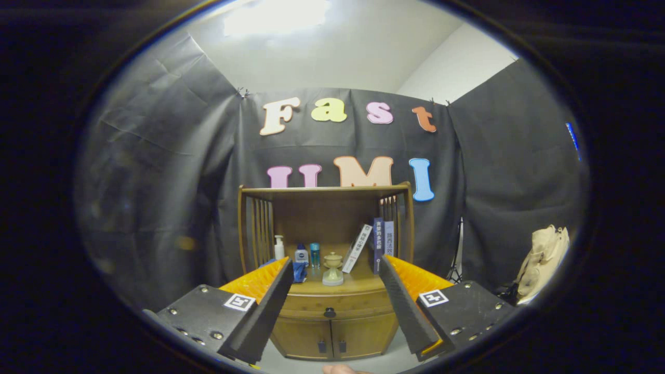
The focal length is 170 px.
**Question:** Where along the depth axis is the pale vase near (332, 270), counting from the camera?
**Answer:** 56.0 cm

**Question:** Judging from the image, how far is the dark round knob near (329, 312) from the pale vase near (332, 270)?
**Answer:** 18.6 cm

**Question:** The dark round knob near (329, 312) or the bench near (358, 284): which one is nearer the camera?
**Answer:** The dark round knob

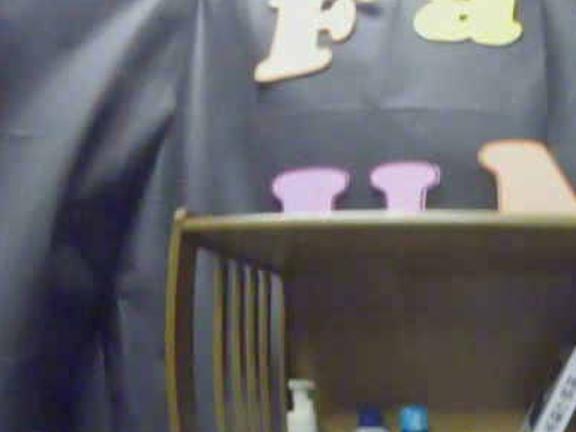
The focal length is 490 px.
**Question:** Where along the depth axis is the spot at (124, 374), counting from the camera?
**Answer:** 85.1 cm

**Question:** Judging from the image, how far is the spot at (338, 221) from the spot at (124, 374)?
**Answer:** 62.3 cm

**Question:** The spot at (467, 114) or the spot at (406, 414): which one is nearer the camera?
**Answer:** The spot at (406, 414)

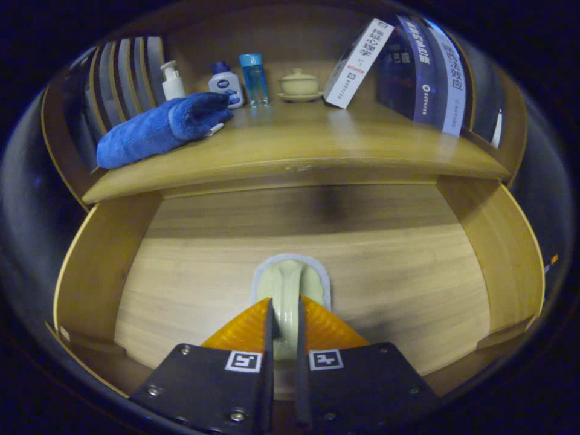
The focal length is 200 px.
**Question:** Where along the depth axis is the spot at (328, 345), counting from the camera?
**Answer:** 7.6 cm

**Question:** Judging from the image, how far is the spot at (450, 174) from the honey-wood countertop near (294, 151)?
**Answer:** 14.4 cm

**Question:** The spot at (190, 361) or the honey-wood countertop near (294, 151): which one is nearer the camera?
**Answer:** The spot at (190, 361)

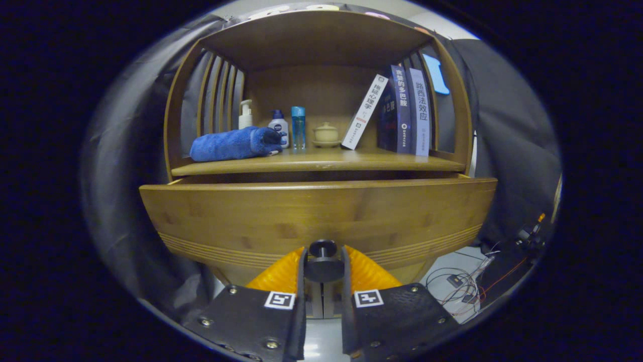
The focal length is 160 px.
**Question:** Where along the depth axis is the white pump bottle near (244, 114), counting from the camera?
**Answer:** 39.8 cm

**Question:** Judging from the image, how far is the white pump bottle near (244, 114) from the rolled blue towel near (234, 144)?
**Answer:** 24.7 cm

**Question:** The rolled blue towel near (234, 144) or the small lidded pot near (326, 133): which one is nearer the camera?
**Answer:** The rolled blue towel

